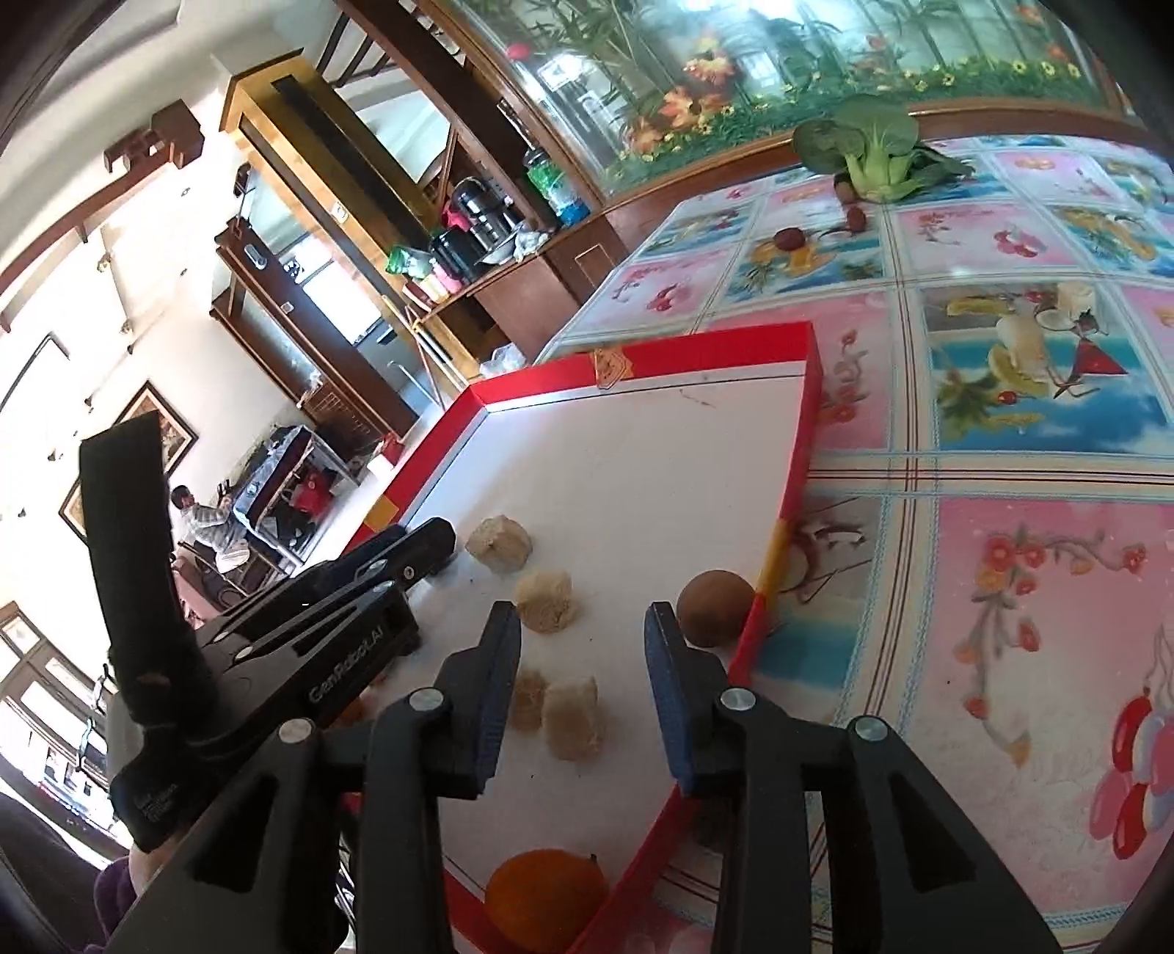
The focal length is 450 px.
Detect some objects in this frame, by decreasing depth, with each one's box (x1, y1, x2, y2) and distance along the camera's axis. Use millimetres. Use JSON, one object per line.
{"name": "black coffee maker", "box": [451, 177, 515, 252], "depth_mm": 1548}
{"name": "wooden cabinet", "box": [433, 214, 630, 360], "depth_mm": 1510}
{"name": "brown round ball", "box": [773, 227, 806, 252], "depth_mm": 290}
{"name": "brown round ball", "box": [845, 205, 867, 234], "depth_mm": 257}
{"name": "red and white tray", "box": [379, 323, 820, 954], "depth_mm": 213}
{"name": "beige food chunk", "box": [465, 515, 533, 575], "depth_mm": 202}
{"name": "beige food chunk", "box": [514, 571, 577, 635], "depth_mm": 162}
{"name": "beige food chunk", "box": [508, 665, 547, 732], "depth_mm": 149}
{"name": "beige food chunk", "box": [542, 677, 605, 762], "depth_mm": 131}
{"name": "brown round ball", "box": [676, 569, 755, 648], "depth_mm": 124}

